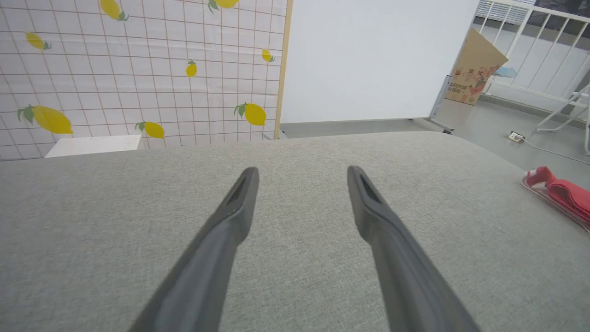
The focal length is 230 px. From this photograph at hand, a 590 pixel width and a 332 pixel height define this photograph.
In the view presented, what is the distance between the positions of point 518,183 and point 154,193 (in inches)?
20.49

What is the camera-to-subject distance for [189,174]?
25.0 centimetres

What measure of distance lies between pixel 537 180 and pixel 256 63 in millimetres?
741

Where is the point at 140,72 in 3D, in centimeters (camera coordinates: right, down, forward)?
(-44.2, -24.6, 63.6)

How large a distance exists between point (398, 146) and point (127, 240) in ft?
1.326

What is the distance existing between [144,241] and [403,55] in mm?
1361

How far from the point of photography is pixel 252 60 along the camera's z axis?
0.736 m

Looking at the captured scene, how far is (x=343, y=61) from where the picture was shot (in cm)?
106.4

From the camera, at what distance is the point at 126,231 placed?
0.175 metres

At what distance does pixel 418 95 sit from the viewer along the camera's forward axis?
4.525 ft

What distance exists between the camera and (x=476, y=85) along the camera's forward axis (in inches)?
82.34

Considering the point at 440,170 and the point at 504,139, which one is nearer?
the point at 440,170

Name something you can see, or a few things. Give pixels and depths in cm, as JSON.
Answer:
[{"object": "plain white board", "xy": [368, 59], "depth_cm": 111.0}, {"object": "cardboard box", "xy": [474, 64], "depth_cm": 200.9}, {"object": "white railing", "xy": [530, 45], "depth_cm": 215.8}]

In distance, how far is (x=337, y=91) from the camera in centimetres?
113.9

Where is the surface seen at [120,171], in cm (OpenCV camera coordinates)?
(-19.3, 1.5, 24.5)

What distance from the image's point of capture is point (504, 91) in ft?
7.666

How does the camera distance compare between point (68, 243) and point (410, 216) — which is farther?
point (410, 216)

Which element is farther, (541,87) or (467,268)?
(541,87)
